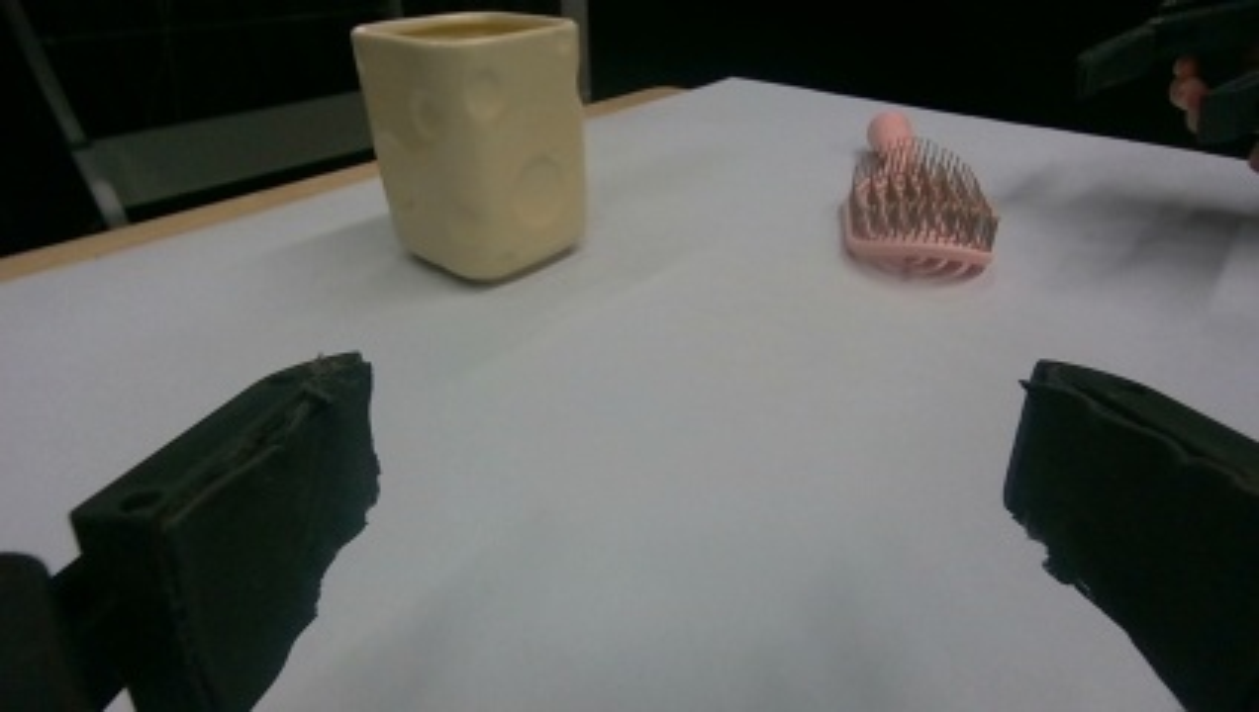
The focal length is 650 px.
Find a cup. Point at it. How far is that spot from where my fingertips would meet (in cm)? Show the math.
Where the fingertips would meet: at (684, 399), depth ~ 11.4 cm
Cup: at (464, 72), depth ~ 25.5 cm
Forward = object depth - fingertip depth = 25.5 - 11.4 = 14.1 cm
Right of the fingertips ~ -7.5 cm
Down from the fingertips ~ -12.1 cm
Total distance = sqrt(forward**2 + right**2 + down**2) = sqrt(14.1**2 + (-7.5)**2 + (-12.1)**2) = 20.0 cm
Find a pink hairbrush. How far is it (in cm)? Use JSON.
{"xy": [919, 218], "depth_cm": 32.8}
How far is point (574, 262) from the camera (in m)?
0.338
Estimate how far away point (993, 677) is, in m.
0.154
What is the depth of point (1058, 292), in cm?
30.9
